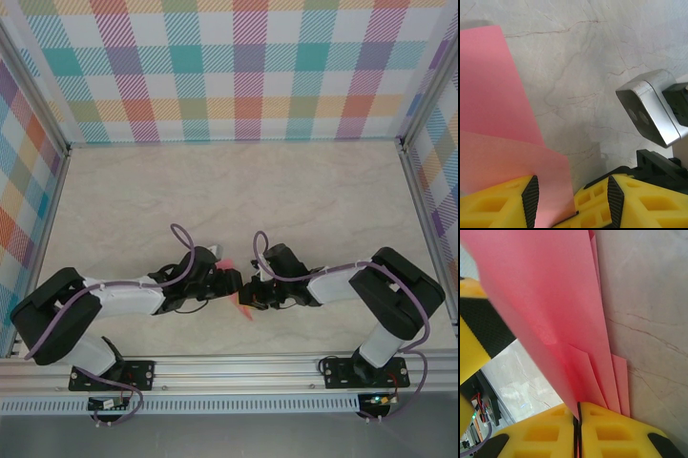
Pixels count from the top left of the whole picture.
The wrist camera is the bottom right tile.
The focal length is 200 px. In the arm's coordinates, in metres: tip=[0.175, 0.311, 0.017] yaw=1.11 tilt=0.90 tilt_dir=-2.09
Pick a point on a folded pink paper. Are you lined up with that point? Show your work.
Folded pink paper: at (541, 291)
Going straight down, the gripper lands at: (591, 403)
Error right in the picture: about -0.014 m
Error up in the picture: about 0.055 m
Picture right, in the arm's axes = (cos(yaw), sin(yaw)) = (cos(1.11), sin(1.11)) = (0.445, 0.896)
Picture up, in the arm's axes = (-sin(yaw), cos(yaw)) = (-0.896, 0.445)
Move = error right * picture right + error up * picture up = -0.014 * (0.445, 0.896) + 0.055 * (-0.896, 0.445) = (-0.056, 0.012) m
Target = tip + move = (0.175, 0.311) + (-0.056, 0.012) = (0.119, 0.323) m
Distance to move = sqrt((-0.056)^2 + 0.012^2) = 0.057 m
Lined up (within 0.02 m)? 0.057 >= 0.02, so no
